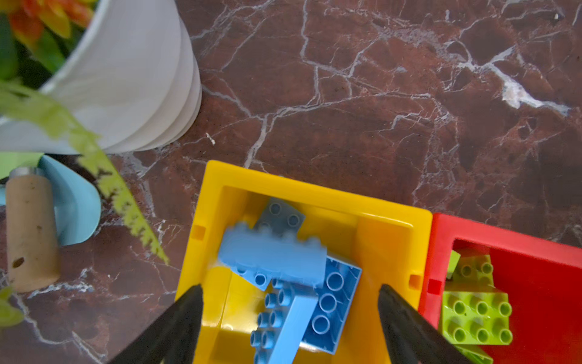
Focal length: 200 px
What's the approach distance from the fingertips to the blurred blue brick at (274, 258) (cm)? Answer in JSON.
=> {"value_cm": 3.4}
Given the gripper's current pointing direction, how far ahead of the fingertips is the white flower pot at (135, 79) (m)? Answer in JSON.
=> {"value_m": 0.040}
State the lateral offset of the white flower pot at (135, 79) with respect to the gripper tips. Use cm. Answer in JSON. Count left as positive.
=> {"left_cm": 6.8}
